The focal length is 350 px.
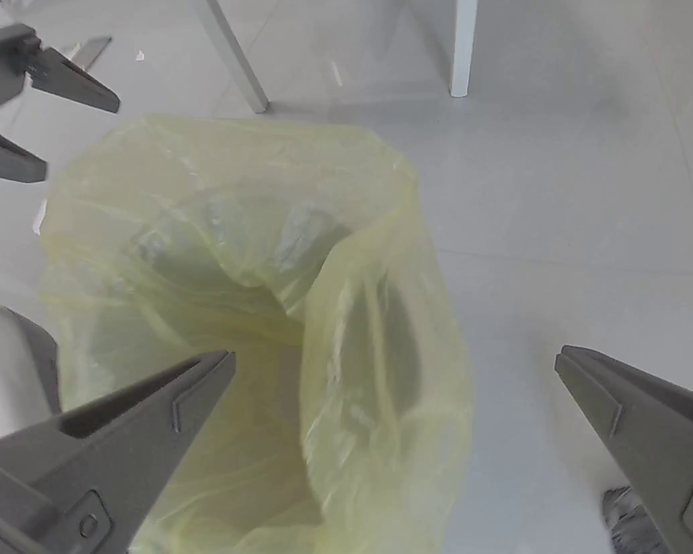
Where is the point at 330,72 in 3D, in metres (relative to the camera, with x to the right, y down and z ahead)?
(-0.036, -0.349, 0.534)

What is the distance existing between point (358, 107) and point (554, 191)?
32.2 centimetres

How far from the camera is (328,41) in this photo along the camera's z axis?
55.7 centimetres

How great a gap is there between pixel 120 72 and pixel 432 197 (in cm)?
80.4

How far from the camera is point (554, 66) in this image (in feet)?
1.453

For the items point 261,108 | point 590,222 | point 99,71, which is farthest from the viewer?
point 99,71

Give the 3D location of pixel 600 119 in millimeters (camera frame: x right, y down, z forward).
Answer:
(388, -220, 405)

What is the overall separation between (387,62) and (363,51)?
0.181 ft

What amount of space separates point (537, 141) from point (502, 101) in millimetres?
89

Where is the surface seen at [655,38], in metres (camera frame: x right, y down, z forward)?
(0.607, -0.429, 0.406)

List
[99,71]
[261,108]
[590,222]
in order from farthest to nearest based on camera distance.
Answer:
[99,71] → [261,108] → [590,222]

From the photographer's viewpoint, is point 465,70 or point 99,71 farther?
point 99,71

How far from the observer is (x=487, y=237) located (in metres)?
0.412

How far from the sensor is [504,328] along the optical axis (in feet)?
1.259

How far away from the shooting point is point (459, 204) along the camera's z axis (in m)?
0.430

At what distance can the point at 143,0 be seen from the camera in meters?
0.776

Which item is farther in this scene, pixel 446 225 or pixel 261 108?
pixel 261 108

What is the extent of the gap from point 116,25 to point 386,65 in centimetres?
88.5

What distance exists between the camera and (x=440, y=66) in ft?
1.608

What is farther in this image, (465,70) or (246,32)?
(246,32)

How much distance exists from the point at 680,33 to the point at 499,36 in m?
0.432

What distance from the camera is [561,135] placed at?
16.36 inches

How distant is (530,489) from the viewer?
337 millimetres
